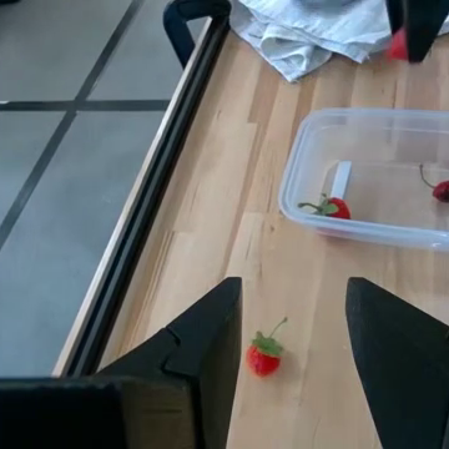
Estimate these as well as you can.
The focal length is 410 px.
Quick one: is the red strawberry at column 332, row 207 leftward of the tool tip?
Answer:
no
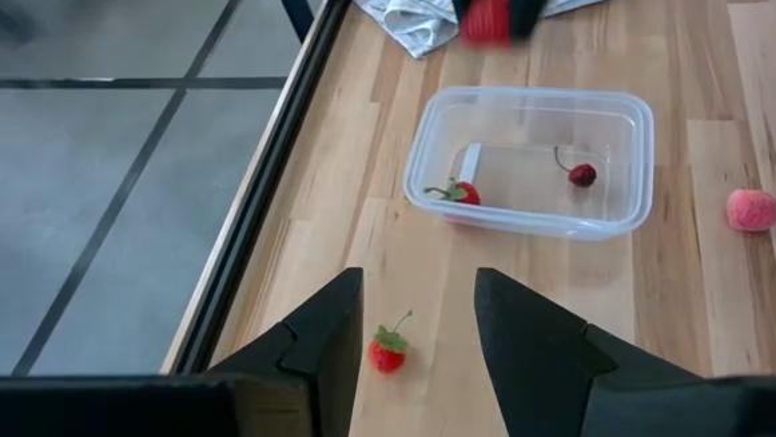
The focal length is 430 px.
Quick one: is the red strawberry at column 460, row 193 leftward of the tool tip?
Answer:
no
